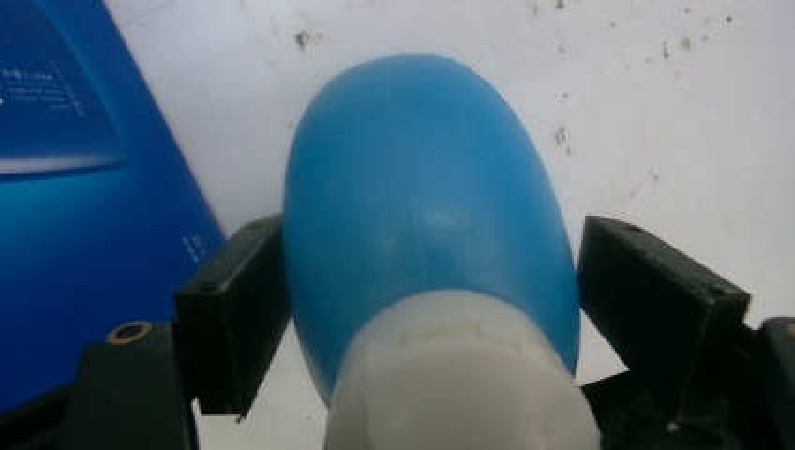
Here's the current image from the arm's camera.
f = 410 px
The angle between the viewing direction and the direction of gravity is 17 deg.
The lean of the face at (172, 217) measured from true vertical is 2 deg.
